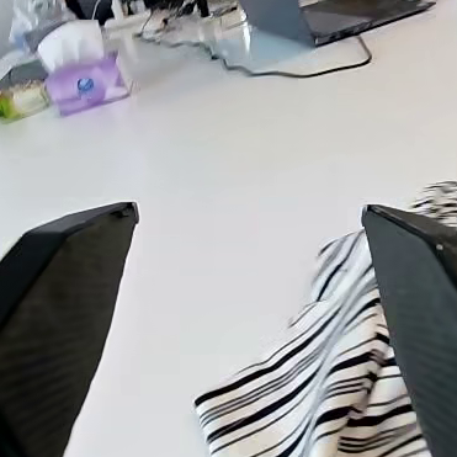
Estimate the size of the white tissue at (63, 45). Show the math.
Physical size ≈ 10.3 cm
Edge pixels: (38, 52), (101, 37)
Apparent size = √((101 − 38)² + (52 − 37)²) = 65 px
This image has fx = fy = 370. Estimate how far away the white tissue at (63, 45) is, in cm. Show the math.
Distance from the camera = focal length × physical size / apparent size = 370 × 10.3 / 65 = 58.6 cm
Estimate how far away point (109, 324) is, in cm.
8.3
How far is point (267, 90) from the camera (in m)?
0.481
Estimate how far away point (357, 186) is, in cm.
28.2
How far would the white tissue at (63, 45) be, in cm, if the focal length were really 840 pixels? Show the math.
Distance from the camera = focal length × physical size / apparent size = 840 × 10.3 / 65 = 133.1 cm
